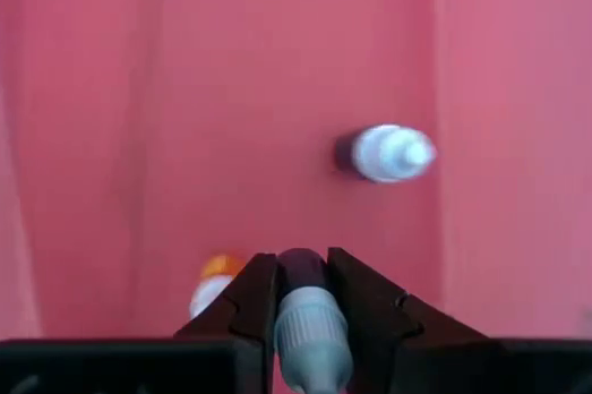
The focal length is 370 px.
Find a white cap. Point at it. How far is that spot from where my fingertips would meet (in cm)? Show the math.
Where the fingertips would meet: pixel (300, 262), depth ~ 10.9 cm
White cap: pixel (393, 151), depth ~ 11.7 cm
Forward = object depth - fingertip depth = 11.7 - 10.9 = 0.8 cm
Right of the fingertips ~ 3.1 cm
Down from the fingertips ~ -3.4 cm
Distance = sqrt(forward**2 + right**2 + down**2) = sqrt(0.8**2 + 3.1**2 + (-3.4)**2) = 4.7 cm
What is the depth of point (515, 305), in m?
0.159
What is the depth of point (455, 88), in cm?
14.6
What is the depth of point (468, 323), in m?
0.158
